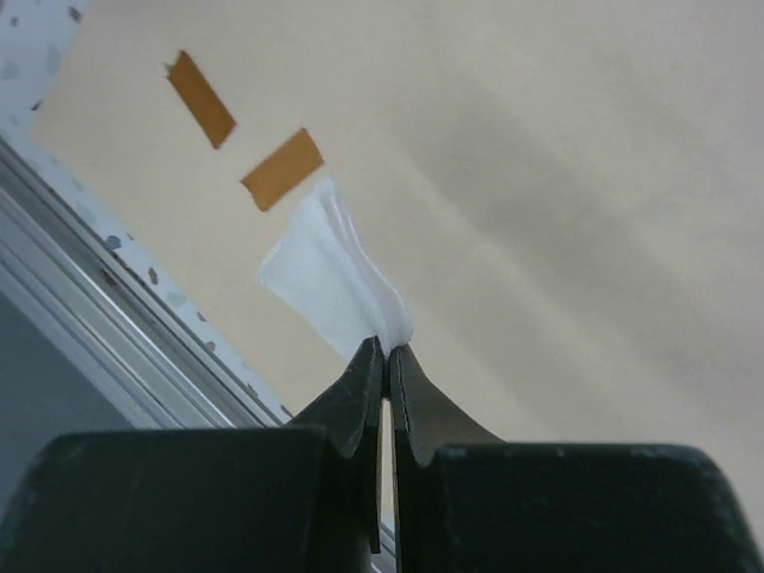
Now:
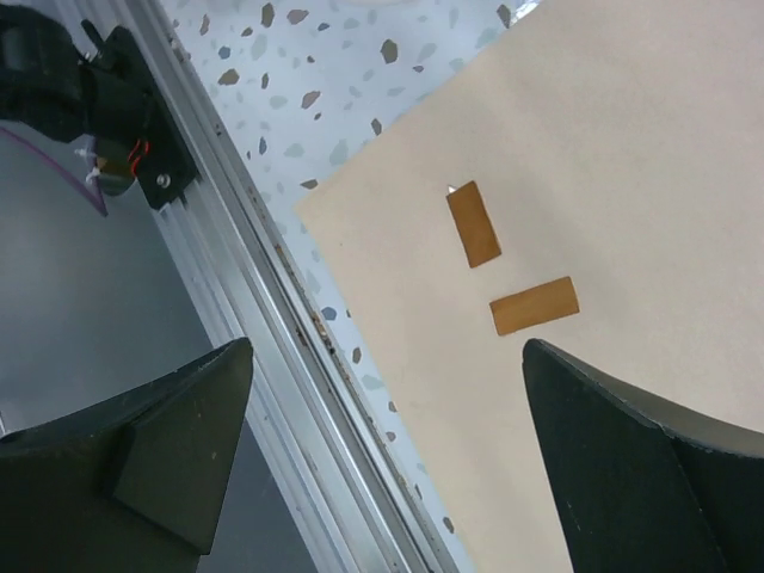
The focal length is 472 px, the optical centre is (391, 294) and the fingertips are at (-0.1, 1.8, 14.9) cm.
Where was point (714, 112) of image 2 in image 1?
out of view
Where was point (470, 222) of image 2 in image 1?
[198, 99]
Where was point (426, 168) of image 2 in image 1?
[137, 50]
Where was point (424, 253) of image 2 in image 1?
[169, 147]
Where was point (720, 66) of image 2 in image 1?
out of view
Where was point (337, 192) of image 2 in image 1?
[64, 105]
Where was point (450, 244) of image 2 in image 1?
[188, 129]
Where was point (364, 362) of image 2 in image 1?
[162, 280]
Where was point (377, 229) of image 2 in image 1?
[119, 135]
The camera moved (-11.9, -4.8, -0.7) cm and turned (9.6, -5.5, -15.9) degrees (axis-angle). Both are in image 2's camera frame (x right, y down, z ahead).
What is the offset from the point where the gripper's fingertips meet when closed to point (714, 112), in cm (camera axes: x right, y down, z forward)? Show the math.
In image 1: out of view, so can't triangulate
Depth ≈ 26.6 cm
Right of the camera ≈ 18.5 cm
Down from the camera ≈ -10.4 cm
From the fingertips = (right, down, depth) - fingertips = (18.5, -10.4, 26.6) - (-0.1, 1.8, 14.9) = (18.6, -12.2, 11.7) cm
Is that point where the fingertips would close? no
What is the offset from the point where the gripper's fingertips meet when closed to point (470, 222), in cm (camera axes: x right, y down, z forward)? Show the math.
In image 1: (198, 99)
Lens distortion: small
Corrected for the turn = (198, 99) rotated by (-9.6, 5.5, 15.9) degrees = (303, 155)
Parallax in x = 303 - 470 = -167 px
Pixels from centre = 303 - 391 = -88 px
Depth = (focal length · move right - pixels from centre · move ahead) / parallax = (472 · (-11.9) - (-88) · (-0.7)) / (-167) = (-5616.8 - 61.6) / (-167) = -5678.4 / (-167) = 34.0 cm
Right of the camera = (x - centre x) · depth / focal length = (470 - 391) · 34.0 / 472 = 5.7 cm
Down from the camera = (y - centre y) · depth / focal length = (222 - 294) · 34.0 / 472 = -5.2 cm
From the fingertips = (right, down, depth) - fingertips = (5.7, -5.2, 34.0) - (-0.1, 1.8, 14.9) = (5.8, -7.0, 19.1) cm
Is that point where the fingertips would close? no
